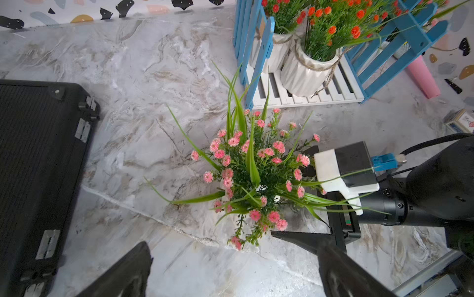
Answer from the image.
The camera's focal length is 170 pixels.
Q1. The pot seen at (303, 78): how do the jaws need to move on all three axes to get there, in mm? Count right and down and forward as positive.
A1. 133, -64, 283

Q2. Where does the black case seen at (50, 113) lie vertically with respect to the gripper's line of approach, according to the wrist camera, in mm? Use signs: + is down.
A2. -27

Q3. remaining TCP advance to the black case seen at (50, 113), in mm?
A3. 181

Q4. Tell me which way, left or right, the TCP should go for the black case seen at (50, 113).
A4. left

